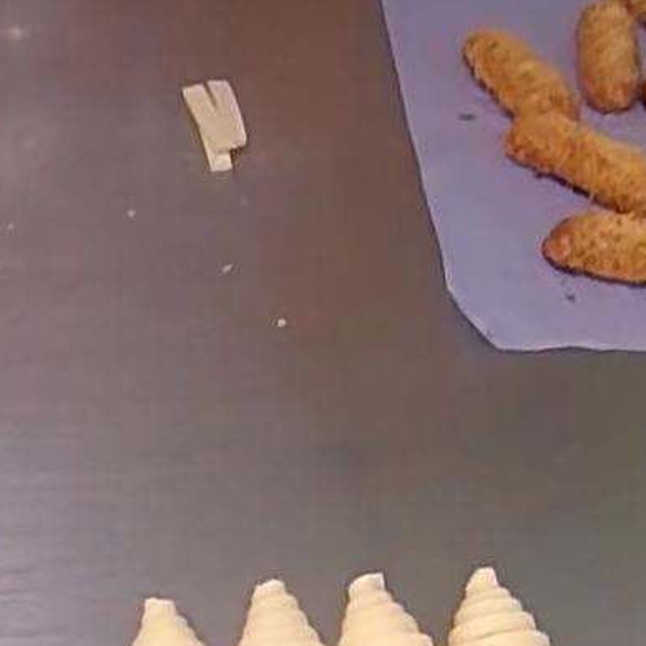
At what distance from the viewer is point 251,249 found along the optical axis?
0.76m

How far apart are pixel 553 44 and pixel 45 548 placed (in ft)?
2.82

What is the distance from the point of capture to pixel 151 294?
73.5 centimetres

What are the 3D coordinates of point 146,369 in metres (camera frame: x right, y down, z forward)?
(-0.110, 0.029, 0.687)

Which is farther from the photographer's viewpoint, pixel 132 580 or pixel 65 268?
pixel 65 268

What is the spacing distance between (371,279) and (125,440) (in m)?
0.20

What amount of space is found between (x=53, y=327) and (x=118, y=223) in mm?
120

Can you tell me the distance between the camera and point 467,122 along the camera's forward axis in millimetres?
926

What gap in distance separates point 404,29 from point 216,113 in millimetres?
361

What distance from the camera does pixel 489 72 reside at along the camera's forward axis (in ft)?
3.10

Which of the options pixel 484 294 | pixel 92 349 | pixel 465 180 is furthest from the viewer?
pixel 465 180

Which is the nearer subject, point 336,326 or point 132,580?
point 132,580

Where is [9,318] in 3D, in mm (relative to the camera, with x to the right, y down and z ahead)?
(-203, -3, 709)

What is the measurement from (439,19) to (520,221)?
416mm

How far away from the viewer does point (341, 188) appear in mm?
775

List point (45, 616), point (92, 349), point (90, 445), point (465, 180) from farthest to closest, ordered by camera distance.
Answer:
point (465, 180) → point (92, 349) → point (90, 445) → point (45, 616)

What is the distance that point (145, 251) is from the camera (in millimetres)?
766

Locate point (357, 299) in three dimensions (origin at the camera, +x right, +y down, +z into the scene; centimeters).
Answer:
(2.2, -1.5, 72.2)

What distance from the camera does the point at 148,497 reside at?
61.0 cm

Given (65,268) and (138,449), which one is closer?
(138,449)

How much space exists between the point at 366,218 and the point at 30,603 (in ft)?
1.13

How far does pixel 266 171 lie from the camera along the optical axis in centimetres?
82.5

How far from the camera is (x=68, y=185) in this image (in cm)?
84.8
